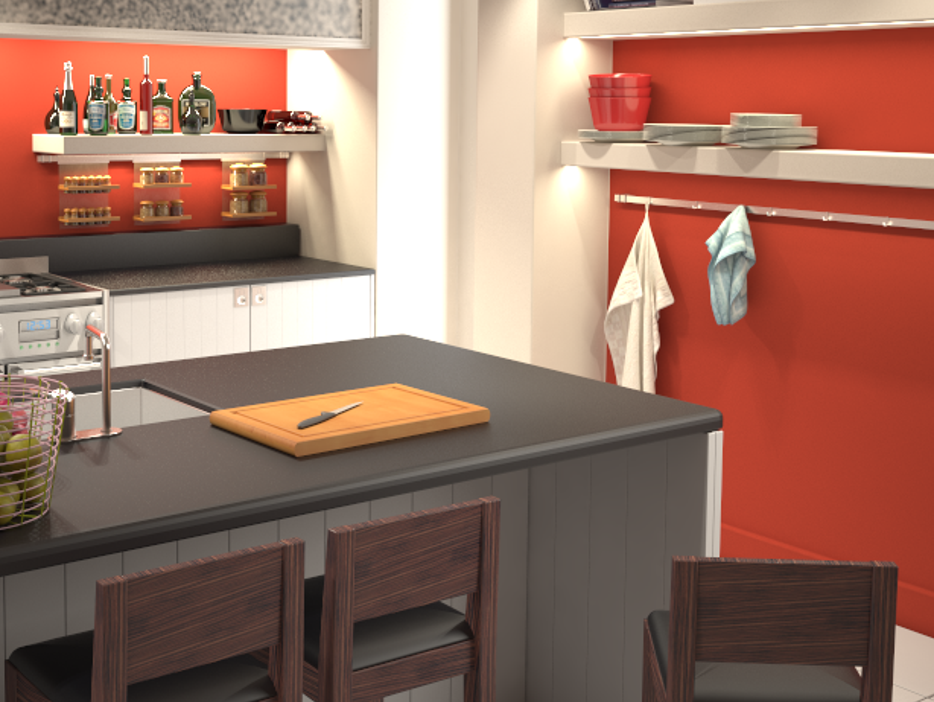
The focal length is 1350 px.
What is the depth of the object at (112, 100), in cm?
628.9
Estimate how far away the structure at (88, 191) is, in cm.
636.1
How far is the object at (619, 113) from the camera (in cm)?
554.9
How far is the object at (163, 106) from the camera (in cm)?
646.4
